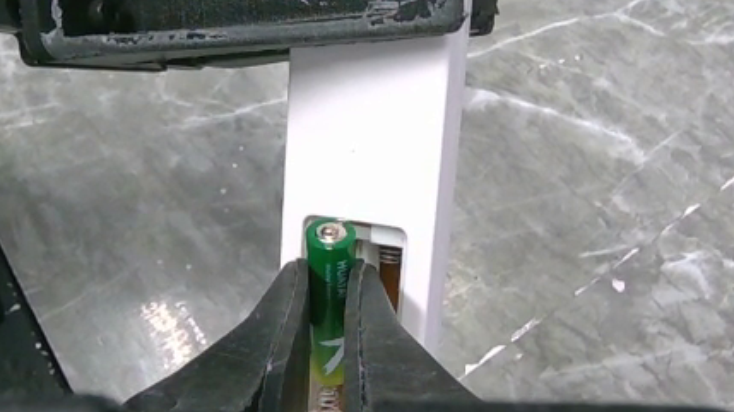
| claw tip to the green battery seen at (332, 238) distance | 1.6 centimeters |
